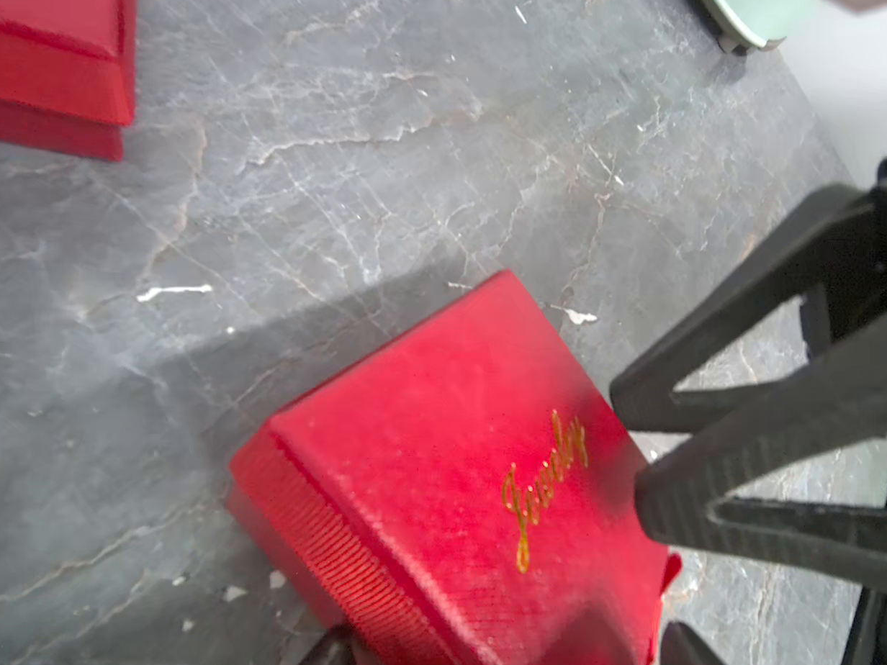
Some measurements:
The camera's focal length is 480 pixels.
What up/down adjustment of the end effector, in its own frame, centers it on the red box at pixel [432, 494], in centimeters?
2.8 up
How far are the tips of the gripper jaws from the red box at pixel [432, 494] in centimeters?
3.2
